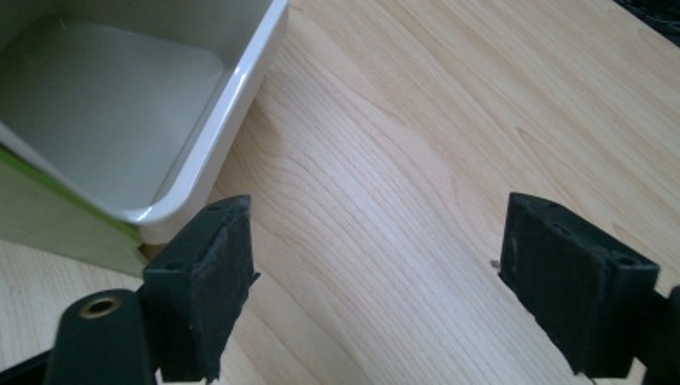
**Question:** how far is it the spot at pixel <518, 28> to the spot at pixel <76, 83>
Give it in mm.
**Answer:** Roughly 295 millimeters.

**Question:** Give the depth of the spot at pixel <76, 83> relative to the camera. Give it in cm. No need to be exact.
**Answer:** Maybe 20 centimeters.

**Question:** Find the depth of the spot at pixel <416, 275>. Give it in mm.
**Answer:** Roughly 179 millimeters from the viewpoint.

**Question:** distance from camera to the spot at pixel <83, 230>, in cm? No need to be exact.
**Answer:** Depth: 12 centimeters.

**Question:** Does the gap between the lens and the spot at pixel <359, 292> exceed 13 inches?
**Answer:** Nope.

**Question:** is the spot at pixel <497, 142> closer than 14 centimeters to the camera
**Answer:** Nope.

